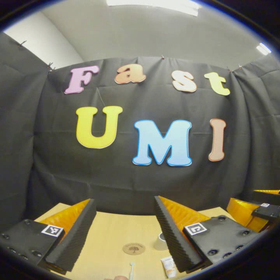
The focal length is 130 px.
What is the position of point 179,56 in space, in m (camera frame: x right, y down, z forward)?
(0.878, -1.935, 1.879)

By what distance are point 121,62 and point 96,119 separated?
0.792 metres

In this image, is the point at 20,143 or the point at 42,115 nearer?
the point at 20,143

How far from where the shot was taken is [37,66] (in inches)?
32.48

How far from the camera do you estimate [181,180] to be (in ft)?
2.638

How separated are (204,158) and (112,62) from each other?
1355mm

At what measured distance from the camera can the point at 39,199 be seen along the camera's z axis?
0.737 meters

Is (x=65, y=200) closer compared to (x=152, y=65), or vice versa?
(x=65, y=200)

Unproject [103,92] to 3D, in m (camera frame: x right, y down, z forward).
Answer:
(-0.310, -0.472, 0.958)

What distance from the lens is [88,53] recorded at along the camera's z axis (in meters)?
1.988

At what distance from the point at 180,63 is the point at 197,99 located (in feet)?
1.752

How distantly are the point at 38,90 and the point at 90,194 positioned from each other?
4.399 feet

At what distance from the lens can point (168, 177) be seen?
81.0 cm

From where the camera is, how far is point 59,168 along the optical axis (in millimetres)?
810

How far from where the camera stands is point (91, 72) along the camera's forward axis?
1.044m

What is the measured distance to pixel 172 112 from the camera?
0.892 metres

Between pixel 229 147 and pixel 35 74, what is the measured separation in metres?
2.149

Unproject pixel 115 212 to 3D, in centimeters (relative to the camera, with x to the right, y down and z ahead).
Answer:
(-15.9, 60.8, 75.5)

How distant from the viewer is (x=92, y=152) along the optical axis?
0.846 meters

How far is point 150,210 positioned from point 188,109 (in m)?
0.909
